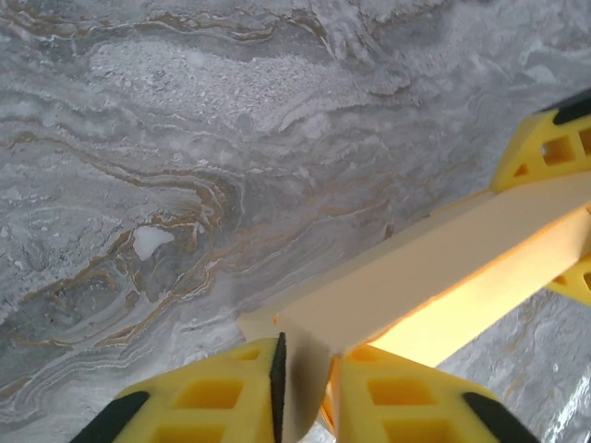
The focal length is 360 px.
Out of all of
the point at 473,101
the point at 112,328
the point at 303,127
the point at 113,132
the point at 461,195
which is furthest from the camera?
the point at 473,101

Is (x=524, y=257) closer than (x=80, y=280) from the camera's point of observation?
Yes

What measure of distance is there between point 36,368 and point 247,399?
6.79 inches

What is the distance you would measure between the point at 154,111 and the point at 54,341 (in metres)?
0.142

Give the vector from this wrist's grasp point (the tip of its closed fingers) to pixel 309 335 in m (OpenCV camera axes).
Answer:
(0.001, -0.007, -0.005)

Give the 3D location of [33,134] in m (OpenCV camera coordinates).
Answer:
(-0.152, -0.050, 0.204)

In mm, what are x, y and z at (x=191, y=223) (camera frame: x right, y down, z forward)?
(-64, 1, 215)

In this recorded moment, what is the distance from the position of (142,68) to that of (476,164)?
0.824 ft

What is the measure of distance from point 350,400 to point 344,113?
9.12 inches

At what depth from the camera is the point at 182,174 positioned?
22.1 cm

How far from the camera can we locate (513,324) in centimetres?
25.5

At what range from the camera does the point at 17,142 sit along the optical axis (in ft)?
0.659

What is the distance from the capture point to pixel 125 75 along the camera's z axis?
8.95 inches

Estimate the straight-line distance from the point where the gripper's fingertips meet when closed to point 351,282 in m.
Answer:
0.026

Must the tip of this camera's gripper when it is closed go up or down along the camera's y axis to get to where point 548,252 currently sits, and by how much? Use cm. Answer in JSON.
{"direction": "up", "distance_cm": 2.3}

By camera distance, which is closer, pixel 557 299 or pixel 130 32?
pixel 130 32

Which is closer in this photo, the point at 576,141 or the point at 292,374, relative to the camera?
the point at 292,374

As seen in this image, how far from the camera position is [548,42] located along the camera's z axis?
0.346m

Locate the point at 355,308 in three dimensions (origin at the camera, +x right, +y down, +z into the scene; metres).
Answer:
(0.014, 0.023, 0.094)

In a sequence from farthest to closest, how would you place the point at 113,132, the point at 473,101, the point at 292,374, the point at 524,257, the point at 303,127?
the point at 473,101
the point at 303,127
the point at 113,132
the point at 524,257
the point at 292,374

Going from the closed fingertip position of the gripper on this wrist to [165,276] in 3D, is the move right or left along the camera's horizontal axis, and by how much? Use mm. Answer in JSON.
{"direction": "left", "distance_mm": 77}

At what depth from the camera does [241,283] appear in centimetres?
21.3

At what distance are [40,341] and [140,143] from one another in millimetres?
120

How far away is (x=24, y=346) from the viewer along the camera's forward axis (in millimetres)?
178

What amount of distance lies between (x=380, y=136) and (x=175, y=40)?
0.157 meters

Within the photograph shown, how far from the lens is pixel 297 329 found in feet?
0.306

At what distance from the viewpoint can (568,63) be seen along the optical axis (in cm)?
34.6
